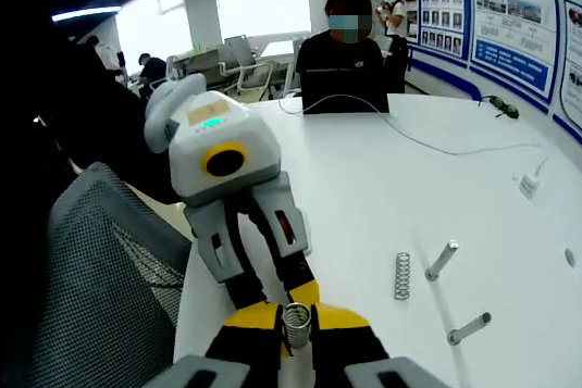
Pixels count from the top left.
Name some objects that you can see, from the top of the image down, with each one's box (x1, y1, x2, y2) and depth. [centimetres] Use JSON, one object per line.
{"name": "gray office chair", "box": [225, 36, 274, 93], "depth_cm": 222.3}
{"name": "black laptop", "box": [300, 68, 388, 114], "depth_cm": 50.9}
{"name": "metal peg", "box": [425, 240, 459, 281], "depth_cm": 20.6}

